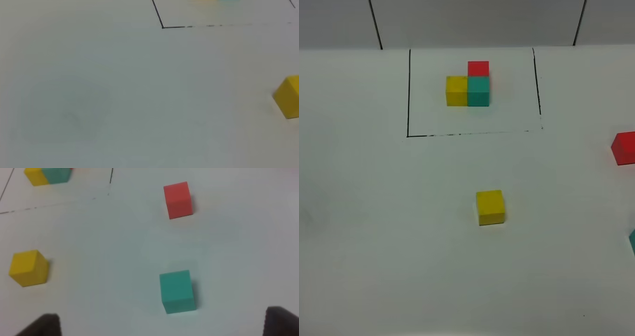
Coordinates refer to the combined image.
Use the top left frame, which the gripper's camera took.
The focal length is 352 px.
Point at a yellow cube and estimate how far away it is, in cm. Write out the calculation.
Pixel: (289, 96)
Edges: (285, 78), (285, 117)
Apparent size = 117 − 78 = 39 px
True size ≈ 4.9 cm
Distance from the camera = focal length × true size / apparent size = 352 × 4.9 / 39 = 44.2 cm
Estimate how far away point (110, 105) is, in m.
0.424
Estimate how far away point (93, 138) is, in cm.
39.7
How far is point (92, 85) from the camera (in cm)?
43.9
